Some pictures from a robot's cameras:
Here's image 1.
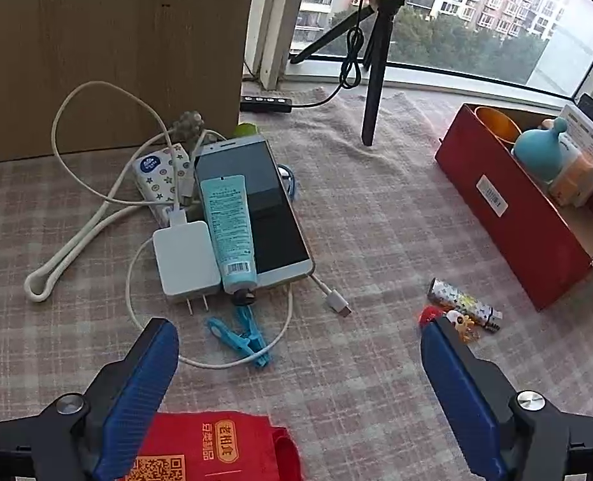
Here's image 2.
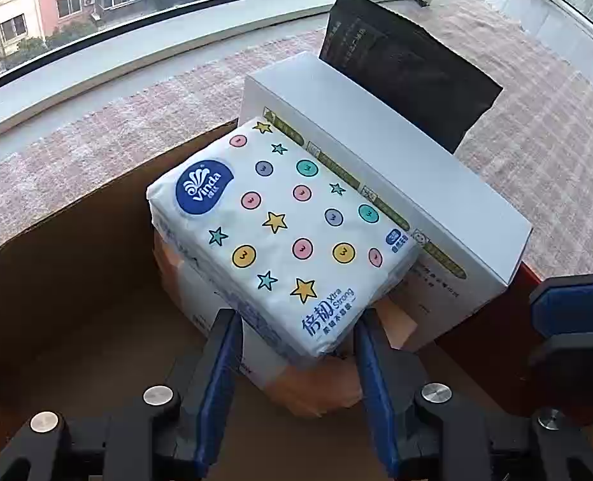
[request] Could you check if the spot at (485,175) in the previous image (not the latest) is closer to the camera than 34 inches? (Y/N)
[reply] Y
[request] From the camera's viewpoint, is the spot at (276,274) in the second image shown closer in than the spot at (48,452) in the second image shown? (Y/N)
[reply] N
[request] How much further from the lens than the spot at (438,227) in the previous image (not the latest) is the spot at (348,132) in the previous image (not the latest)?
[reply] 2.8 inches
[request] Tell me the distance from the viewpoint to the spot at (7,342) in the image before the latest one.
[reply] 9.1 inches
